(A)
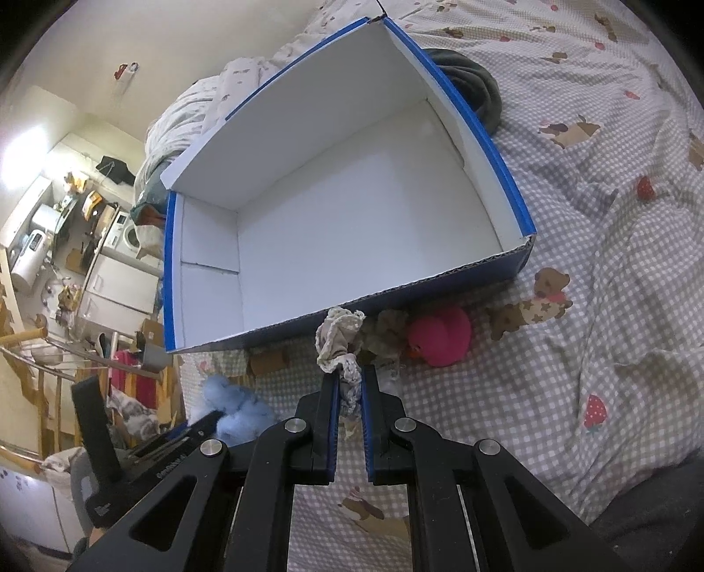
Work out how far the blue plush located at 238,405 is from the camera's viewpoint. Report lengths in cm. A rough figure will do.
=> approx. 23 centimeters
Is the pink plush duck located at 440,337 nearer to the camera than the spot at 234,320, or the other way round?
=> the pink plush duck located at 440,337
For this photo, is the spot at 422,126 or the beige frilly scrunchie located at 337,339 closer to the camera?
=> the beige frilly scrunchie located at 337,339
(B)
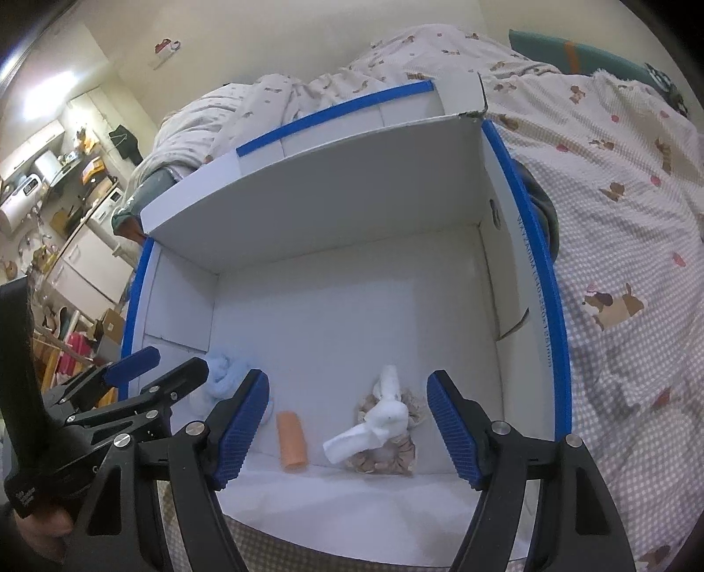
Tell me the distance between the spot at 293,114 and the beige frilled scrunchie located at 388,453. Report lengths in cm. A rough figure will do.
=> approx. 103 centimeters
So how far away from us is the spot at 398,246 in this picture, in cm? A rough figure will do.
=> approx. 25 centimeters
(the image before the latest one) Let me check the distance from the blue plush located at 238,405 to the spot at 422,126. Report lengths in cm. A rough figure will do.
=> approx. 34 centimeters
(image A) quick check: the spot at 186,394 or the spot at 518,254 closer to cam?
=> the spot at 518,254
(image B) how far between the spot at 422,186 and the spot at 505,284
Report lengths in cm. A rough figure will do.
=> approx. 10 centimeters
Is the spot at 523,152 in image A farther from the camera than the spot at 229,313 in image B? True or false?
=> false
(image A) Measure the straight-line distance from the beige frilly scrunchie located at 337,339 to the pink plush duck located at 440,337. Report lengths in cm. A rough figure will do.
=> approx. 10 centimeters
